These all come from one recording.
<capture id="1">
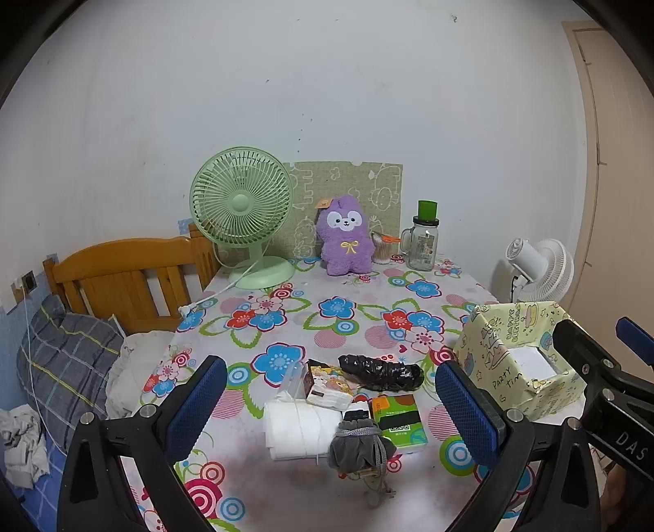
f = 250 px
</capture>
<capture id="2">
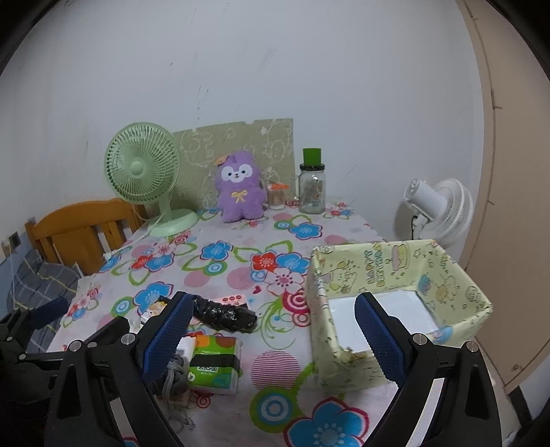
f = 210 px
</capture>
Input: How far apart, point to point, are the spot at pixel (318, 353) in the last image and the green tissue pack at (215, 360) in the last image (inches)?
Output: 4.5 inches
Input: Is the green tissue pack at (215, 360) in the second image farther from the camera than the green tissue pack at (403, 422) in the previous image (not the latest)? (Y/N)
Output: N
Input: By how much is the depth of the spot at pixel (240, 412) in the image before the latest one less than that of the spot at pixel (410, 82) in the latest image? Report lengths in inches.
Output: 9.9 inches
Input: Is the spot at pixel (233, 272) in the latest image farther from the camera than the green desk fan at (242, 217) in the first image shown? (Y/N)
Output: N
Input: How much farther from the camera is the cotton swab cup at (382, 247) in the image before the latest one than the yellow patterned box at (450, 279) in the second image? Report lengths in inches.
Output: 18.8 inches
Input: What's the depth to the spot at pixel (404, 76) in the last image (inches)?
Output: 20.5 inches
